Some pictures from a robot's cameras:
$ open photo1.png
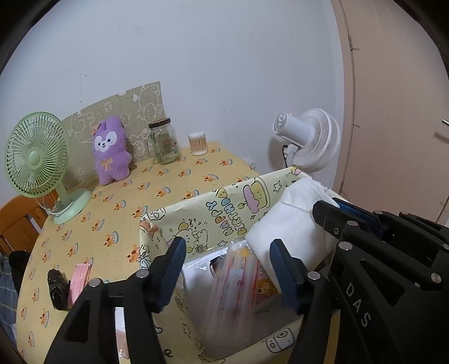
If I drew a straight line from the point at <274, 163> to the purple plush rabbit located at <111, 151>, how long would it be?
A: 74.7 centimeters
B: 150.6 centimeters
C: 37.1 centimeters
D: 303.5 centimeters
A
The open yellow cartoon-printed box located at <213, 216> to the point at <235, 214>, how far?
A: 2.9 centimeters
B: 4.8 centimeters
A
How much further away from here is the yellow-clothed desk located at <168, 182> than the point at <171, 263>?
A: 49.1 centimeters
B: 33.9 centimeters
B
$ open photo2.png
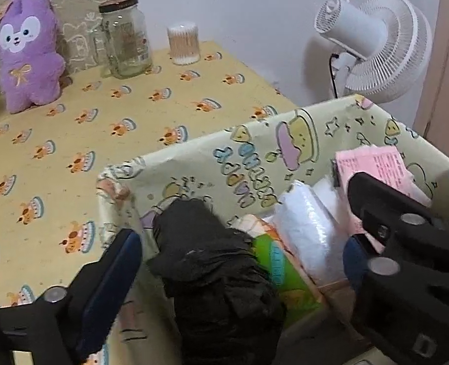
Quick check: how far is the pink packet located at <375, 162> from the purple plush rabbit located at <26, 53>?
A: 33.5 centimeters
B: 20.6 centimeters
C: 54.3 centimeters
C
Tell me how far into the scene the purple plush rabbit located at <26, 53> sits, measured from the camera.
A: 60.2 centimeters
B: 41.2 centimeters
B
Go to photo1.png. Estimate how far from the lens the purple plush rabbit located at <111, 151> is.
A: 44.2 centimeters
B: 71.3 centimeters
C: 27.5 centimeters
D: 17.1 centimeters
A
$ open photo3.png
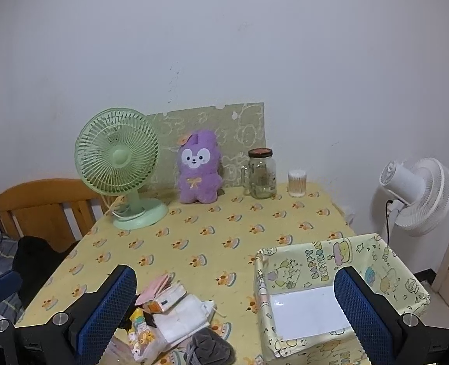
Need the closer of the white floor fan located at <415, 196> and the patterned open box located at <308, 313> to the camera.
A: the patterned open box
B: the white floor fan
A
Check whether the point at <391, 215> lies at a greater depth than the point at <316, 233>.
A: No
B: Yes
B
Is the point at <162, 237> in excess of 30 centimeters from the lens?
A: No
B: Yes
B
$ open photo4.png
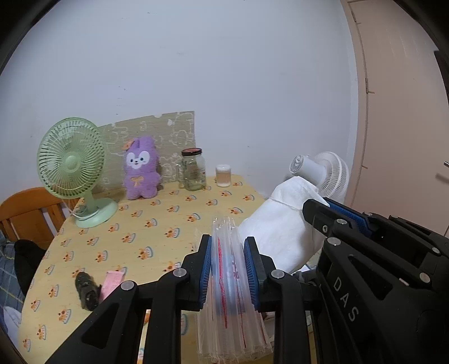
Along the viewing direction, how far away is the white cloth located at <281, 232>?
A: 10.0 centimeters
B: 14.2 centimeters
B
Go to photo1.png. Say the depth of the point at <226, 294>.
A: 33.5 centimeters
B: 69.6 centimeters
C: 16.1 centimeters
C
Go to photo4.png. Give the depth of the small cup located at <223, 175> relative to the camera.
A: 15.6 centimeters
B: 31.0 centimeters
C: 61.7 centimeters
C
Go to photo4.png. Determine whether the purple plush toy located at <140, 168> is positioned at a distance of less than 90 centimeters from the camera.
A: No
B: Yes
B
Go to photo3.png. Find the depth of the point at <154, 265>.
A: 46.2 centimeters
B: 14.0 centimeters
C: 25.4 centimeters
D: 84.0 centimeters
A
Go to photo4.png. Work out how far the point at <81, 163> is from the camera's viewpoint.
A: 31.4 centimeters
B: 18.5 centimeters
A
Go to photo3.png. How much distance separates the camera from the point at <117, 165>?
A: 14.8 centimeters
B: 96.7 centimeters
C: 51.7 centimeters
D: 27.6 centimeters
C
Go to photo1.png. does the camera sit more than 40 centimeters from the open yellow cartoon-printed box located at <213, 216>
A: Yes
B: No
B
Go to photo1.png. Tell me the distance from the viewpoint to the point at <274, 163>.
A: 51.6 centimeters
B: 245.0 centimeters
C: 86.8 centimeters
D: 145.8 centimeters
C
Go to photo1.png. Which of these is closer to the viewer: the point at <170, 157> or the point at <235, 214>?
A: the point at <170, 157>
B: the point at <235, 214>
B
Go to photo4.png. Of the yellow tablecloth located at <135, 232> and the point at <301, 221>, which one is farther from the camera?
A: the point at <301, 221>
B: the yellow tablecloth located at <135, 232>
B
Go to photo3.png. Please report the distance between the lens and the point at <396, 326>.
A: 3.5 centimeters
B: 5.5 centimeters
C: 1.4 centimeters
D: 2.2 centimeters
B
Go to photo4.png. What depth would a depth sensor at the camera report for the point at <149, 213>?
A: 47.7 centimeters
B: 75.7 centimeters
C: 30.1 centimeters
A
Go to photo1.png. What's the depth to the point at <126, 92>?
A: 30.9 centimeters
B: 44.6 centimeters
B
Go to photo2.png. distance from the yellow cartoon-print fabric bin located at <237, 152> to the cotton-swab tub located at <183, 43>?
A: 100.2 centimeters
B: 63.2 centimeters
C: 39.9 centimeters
C
